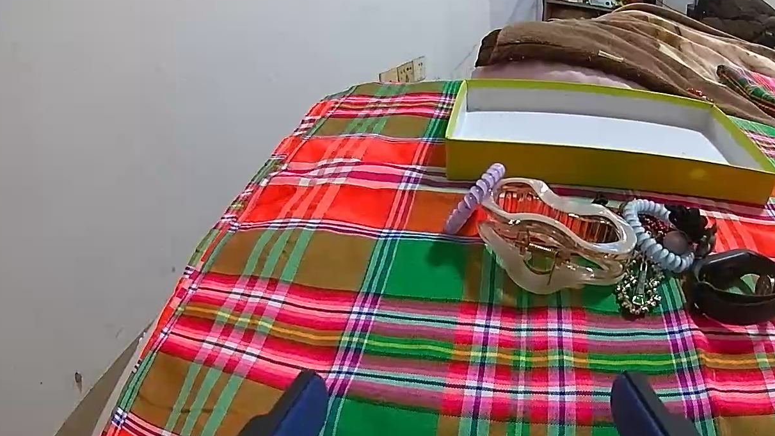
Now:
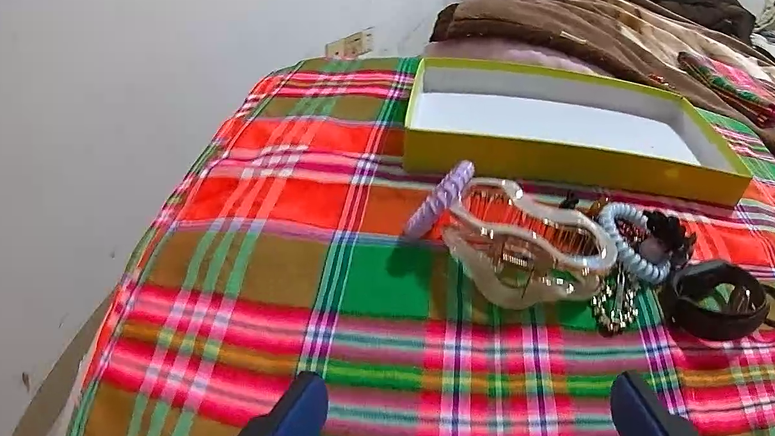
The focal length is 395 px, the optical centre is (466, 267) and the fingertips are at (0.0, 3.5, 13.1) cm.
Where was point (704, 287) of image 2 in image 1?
[729, 277]
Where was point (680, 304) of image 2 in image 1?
[700, 288]
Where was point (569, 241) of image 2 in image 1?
[595, 232]
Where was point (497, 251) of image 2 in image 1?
[524, 241]
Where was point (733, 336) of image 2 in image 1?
[756, 320]
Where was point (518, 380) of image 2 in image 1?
[541, 355]
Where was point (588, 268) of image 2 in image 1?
[609, 255]
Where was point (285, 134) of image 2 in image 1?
[339, 149]
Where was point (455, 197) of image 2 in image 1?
[486, 193]
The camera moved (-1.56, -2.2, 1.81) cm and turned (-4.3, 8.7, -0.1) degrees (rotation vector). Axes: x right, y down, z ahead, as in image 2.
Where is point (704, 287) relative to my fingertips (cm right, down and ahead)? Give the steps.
Same point in image 1: (729, 277)
Lens distortion: too large to triangulate
Estimated depth ~ 20.6 cm
Right of the camera ~ 14.3 cm
Down from the camera ~ 1.2 cm
Offset = (right, down, depth) - fingertips = (14.3, 1.2, 20.6) - (0.0, 3.5, 13.1) = (14.3, -2.3, 7.5) cm
Between the fingers? no
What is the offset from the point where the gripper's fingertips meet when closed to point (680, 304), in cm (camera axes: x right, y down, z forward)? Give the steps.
Same point in image 1: (700, 288)
Lens distortion: too large to triangulate
Estimated depth ~ 18.5 cm
Right of the camera ~ 11.2 cm
Down from the camera ~ 1.9 cm
Offset = (right, down, depth) - fingertips = (11.2, 1.9, 18.5) - (0.0, 3.5, 13.1) = (11.2, -1.6, 5.4) cm
Between the fingers? no
